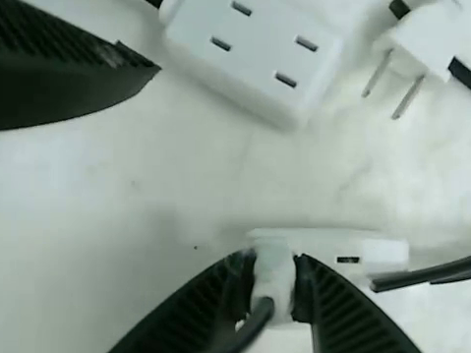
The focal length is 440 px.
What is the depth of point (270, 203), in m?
0.145
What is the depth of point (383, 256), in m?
0.137
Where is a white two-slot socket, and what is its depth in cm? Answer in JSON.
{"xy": [254, 47], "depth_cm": 13.1}
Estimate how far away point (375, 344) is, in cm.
9.6
